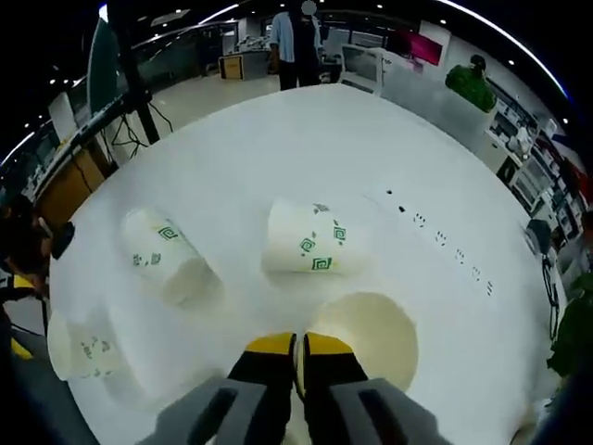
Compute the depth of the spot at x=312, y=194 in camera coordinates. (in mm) 255 mm
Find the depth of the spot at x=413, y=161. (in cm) 33.3 cm
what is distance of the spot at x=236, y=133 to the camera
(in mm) 347 mm
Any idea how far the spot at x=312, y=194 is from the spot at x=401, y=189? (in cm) 15.2 cm
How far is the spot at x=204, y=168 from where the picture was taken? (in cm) 28.1 cm
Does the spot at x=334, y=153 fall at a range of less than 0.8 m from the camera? yes
